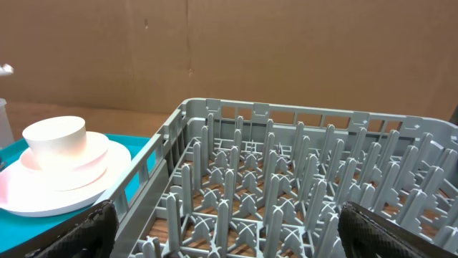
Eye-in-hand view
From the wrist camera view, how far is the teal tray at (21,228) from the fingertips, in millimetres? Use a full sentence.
The gap from the gripper tips to the teal tray at (21,228) is around 337 mm.
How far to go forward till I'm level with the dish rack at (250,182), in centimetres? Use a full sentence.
The remaining forward travel before the fingers are even with the dish rack at (250,182) is 22.4 cm.
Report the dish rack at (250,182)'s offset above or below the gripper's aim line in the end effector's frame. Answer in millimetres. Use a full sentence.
The gripper's vertical error to the dish rack at (250,182), expressed in its own frame, is 157 mm down.
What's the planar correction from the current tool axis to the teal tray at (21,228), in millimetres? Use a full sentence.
To line the gripper up with the teal tray at (21,228) in its own frame, it should move 260 mm left and 165 mm down.
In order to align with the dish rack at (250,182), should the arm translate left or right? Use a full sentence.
The side of the gripper that the dish rack at (250,182) is on is the right.
